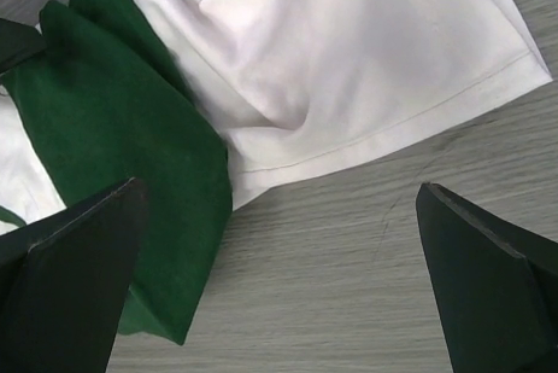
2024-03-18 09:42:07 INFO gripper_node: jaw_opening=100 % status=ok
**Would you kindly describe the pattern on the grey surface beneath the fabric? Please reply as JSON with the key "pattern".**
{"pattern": "wood grain"}

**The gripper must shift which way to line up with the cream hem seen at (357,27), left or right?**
right

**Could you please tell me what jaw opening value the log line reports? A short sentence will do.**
The log line reports a jaw opening of 100 %.

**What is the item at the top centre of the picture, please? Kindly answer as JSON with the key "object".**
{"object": "white fabric"}

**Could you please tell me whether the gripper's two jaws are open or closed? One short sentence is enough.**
The gripper's jaws are open.

